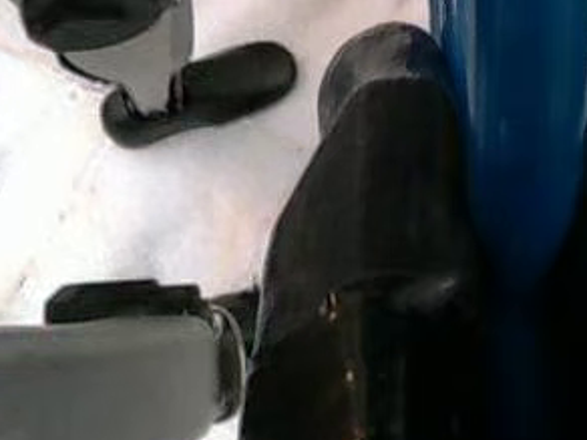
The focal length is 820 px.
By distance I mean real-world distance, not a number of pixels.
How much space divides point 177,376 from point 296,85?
431 mm

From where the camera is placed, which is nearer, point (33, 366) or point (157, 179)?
point (33, 366)

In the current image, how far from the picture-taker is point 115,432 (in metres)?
0.313

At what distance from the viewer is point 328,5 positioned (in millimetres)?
755

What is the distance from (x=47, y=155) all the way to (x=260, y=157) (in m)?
0.202

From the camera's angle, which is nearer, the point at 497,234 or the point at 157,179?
the point at 497,234

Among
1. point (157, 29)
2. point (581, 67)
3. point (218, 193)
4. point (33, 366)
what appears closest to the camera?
point (581, 67)

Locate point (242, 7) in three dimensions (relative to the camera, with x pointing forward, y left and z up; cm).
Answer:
(77.4, 4.9, 20.5)

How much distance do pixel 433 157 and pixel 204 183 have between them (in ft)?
2.295

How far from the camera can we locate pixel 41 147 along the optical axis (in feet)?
2.611

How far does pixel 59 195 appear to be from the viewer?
78.3 centimetres

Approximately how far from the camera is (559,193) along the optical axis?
5.9cm

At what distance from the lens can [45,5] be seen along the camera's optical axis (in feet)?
1.276

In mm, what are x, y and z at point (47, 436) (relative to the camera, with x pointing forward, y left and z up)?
(276, 75, -66)

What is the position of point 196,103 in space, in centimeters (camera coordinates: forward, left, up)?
(71.0, 8.3, 10.1)

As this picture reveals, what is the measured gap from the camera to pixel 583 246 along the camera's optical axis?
60 mm

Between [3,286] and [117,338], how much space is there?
48.0 cm

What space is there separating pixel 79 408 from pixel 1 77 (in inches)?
23.80

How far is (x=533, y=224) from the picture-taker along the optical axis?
0.197 feet

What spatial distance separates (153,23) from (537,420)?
404 millimetres

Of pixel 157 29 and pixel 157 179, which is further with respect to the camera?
pixel 157 179

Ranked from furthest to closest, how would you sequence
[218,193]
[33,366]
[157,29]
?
1. [218,193]
2. [157,29]
3. [33,366]

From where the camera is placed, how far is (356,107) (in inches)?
2.91
